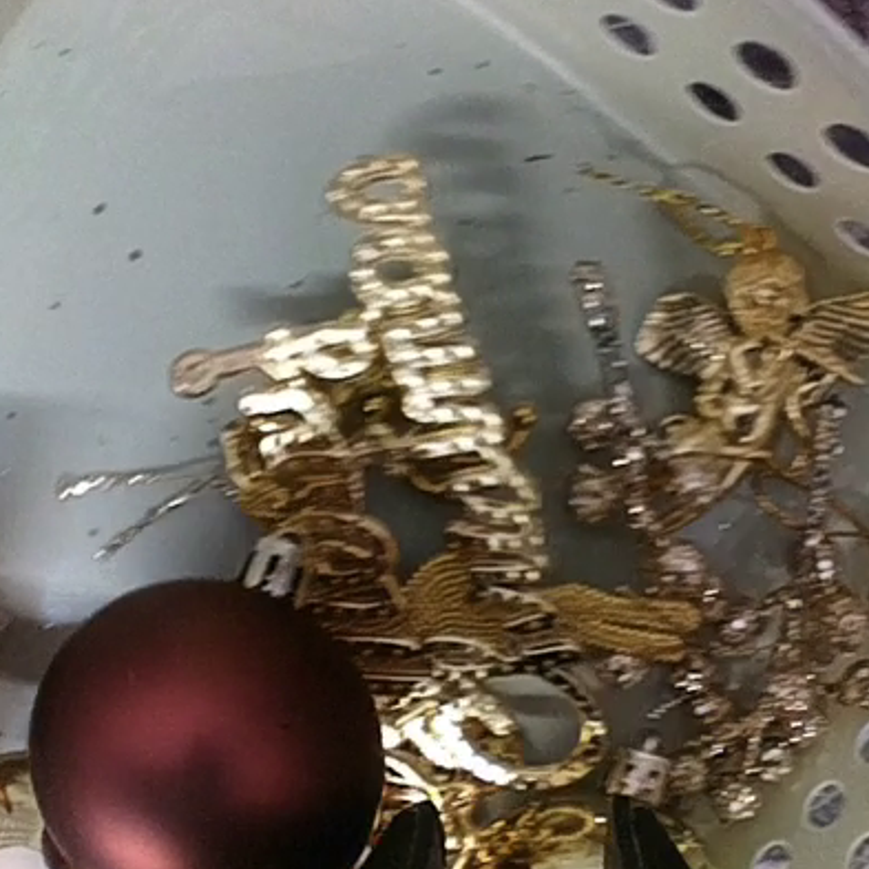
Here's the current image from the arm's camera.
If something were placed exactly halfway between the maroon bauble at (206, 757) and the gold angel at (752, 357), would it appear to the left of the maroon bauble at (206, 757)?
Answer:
no
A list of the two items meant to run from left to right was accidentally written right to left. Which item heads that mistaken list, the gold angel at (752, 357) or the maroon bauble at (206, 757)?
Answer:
the gold angel
